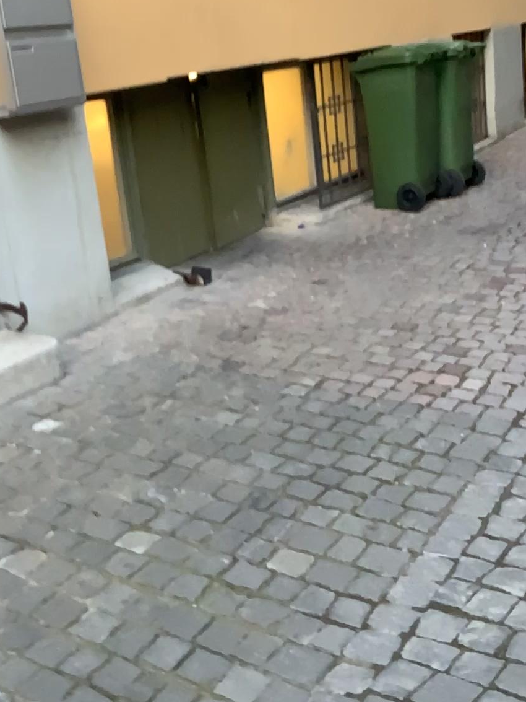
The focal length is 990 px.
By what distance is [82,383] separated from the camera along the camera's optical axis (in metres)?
3.88

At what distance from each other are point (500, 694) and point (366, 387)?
1743 millimetres

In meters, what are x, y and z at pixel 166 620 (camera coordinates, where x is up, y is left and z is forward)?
(-0.63, 0.23, 2.40)

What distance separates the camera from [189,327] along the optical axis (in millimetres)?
4471

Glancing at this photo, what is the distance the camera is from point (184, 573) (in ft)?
8.49

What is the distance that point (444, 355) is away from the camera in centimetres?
396

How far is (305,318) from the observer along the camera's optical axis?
14.8ft

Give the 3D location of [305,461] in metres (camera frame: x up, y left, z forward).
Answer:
(-0.35, -0.13, 3.15)

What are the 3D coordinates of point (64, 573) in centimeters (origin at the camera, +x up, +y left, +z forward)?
(-57, 52, 261)

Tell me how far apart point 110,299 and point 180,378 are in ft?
3.78

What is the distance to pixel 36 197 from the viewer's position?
4.21 metres

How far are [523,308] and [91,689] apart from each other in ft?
9.44

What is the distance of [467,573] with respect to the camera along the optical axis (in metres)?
2.49

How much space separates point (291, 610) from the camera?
240 centimetres

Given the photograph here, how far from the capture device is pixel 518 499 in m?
2.82
